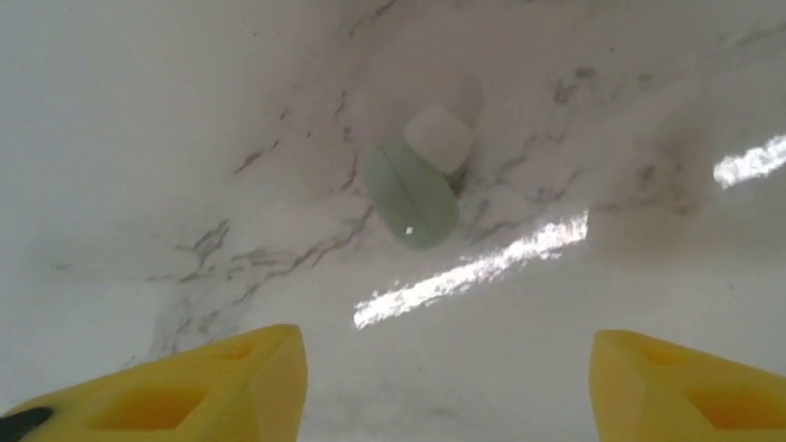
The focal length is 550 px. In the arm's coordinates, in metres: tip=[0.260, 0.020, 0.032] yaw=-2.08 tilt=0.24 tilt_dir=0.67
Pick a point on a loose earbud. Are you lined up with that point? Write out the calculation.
Loose earbud: pixel (411, 195)
Where the gripper would land: (473, 272)
Error right in the image ≈ -0.012 m
Error up in the image ≈ 0.017 m
Image right, in the arm's axes = (cos(yaw), sin(yaw)) = (cos(-2.08), sin(-2.08)) = (-0.487, -0.873)
Image up, in the arm's axes = (-sin(yaw), cos(yaw)) = (0.873, -0.487)
Move = error right × image right + error up × image up = -0.012 × (-0.487, -0.873) + 0.017 × (0.873, -0.487) = (0.021, 0.002) m
Target = tip + move = (0.260, 0.020) + (0.021, 0.002) = (0.281, 0.022) m
Length of the move = √(0.021² + 0.002²) = 0.021 m
Lined up (within 0.02 m)? 0.021 ≥ 0.02, so no
